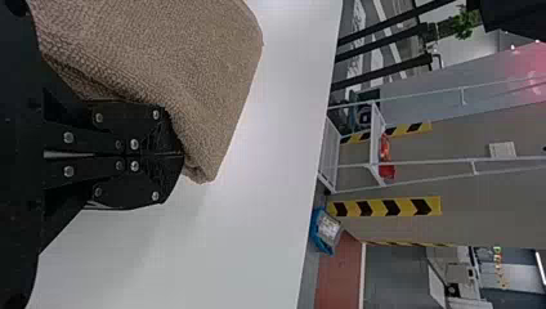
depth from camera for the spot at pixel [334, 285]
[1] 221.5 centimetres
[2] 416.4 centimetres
1
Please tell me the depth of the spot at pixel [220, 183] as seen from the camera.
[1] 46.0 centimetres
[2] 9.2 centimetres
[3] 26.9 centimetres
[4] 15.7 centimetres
3
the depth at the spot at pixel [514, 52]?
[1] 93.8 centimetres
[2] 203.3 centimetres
2
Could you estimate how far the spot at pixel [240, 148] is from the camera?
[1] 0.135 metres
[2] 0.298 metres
2
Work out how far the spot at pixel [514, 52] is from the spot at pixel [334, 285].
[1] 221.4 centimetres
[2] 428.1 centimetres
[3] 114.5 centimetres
1
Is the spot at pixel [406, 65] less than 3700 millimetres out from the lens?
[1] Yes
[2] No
1
